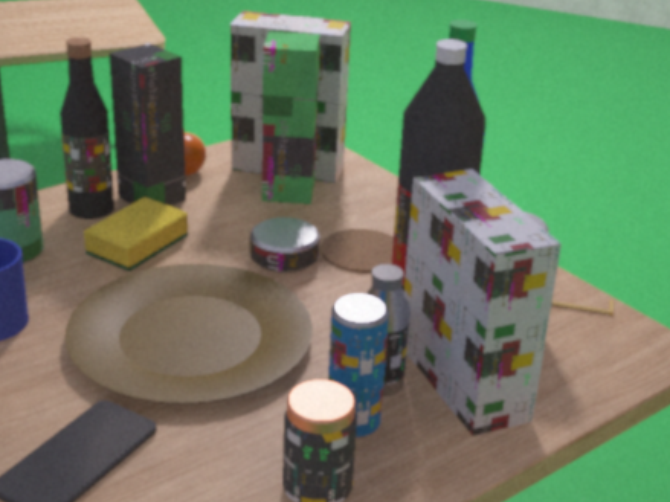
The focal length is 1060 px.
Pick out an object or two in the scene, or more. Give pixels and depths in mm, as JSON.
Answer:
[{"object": "can", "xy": [9, 205], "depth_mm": 1221}, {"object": "phone", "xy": [72, 461], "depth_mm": 960}, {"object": "box", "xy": [478, 298], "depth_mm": 970}, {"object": "sponge", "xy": [136, 234], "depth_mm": 1276}]

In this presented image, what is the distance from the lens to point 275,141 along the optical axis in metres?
1.391

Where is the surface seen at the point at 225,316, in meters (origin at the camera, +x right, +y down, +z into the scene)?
(-0.123, 0.073, 1.183)

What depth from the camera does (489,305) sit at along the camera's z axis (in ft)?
3.129

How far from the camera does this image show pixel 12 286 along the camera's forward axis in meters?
1.115

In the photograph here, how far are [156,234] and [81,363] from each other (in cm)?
25.0

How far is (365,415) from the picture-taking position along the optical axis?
1002 mm

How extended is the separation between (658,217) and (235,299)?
6.282 ft

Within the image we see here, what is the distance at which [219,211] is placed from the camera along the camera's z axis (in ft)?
4.617

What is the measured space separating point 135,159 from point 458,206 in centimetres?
52.9

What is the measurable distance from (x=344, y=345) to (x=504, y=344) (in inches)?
5.87

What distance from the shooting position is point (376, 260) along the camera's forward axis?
130.5cm

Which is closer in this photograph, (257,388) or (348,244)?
(257,388)

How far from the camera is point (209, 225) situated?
54.07 inches

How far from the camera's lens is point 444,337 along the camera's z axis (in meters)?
1.048

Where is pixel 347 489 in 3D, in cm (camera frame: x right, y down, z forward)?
(1.1, 20.8, 93.3)
